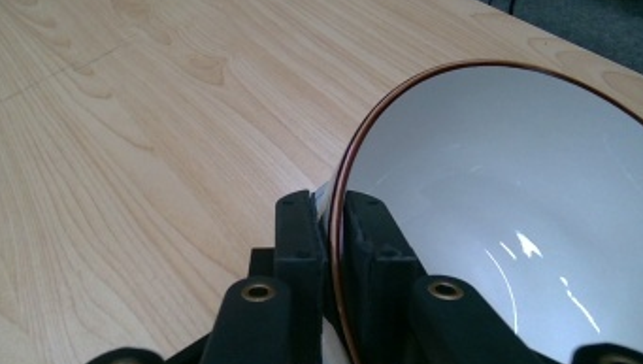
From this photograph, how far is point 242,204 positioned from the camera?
21.2cm

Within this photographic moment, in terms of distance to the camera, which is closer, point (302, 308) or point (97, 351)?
point (302, 308)

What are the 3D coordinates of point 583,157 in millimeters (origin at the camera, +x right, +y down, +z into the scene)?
(99, -9, 162)

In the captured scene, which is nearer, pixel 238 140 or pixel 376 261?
pixel 376 261

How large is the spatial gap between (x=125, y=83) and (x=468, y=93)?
22.7 cm

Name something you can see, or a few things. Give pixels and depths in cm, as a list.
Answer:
- bowl [517,244]: 17.3 cm

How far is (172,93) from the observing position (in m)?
0.27

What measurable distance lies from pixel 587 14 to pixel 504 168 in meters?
1.66

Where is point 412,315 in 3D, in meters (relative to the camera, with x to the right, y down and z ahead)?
(0.015, 0.022, 0.068)

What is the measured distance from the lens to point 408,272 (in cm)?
7.4

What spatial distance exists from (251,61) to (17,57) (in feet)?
0.61

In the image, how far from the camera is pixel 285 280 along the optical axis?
0.07 meters

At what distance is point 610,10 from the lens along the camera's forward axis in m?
1.49

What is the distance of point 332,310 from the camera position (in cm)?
8.3

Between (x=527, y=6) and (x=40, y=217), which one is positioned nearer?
(x=40, y=217)

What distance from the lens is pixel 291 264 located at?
0.07 metres

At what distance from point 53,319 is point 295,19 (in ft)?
0.81

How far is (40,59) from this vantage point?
29.7cm
